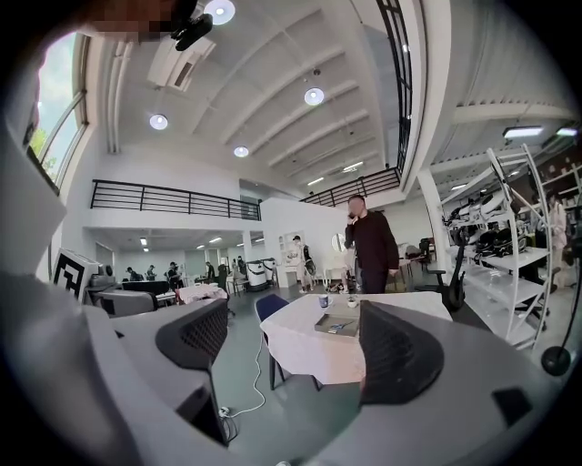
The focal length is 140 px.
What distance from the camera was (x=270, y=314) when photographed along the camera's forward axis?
1082mm

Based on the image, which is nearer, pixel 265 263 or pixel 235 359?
pixel 235 359

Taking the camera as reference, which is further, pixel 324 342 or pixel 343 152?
pixel 343 152

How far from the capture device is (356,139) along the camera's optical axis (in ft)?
18.765

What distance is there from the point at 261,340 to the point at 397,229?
6201mm

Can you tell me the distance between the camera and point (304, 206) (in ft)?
15.619

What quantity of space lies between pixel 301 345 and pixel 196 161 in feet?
20.548

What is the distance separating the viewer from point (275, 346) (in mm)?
818

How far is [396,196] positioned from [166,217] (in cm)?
770.2

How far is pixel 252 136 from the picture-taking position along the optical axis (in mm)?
5144

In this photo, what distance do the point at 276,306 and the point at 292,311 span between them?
24.0 cm

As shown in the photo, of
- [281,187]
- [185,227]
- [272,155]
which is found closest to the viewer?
[185,227]

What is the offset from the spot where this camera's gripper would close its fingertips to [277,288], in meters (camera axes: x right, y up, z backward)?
(-0.490, -1.749, -4.371)

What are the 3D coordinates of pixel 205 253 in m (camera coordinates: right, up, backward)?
(-5.786, -1.174, -8.203)

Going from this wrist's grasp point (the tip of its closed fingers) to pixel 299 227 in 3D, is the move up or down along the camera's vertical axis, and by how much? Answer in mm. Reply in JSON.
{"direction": "up", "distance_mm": 325}

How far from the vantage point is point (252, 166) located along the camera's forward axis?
635.3cm

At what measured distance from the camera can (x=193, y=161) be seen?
4191 mm

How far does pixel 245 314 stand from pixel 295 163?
7566mm

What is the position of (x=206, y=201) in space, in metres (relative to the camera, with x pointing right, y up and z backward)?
(-3.132, 1.250, -4.498)

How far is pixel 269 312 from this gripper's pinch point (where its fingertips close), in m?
1.177

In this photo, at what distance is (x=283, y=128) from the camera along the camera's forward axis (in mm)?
5016

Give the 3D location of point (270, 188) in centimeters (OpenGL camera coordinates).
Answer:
(-125.1, 267.0, -756.3)

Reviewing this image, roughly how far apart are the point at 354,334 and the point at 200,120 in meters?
6.704

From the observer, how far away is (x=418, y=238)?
14.885ft

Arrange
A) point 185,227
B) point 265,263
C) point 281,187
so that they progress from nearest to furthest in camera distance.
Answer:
point 185,227 < point 265,263 < point 281,187

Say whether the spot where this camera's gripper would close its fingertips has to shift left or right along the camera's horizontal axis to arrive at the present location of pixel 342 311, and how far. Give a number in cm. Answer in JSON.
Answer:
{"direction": "right", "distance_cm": 32.4}
